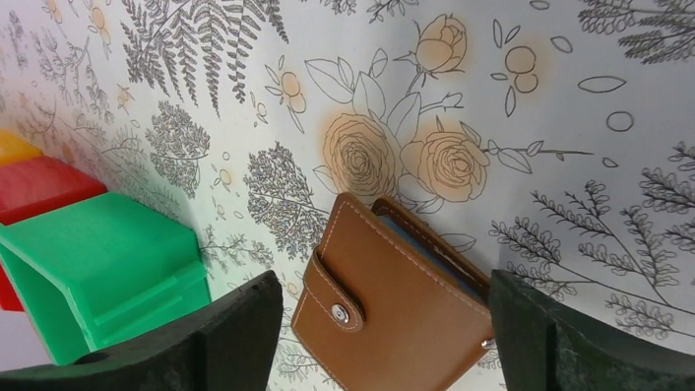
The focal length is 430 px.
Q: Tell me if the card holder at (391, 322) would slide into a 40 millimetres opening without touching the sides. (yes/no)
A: no
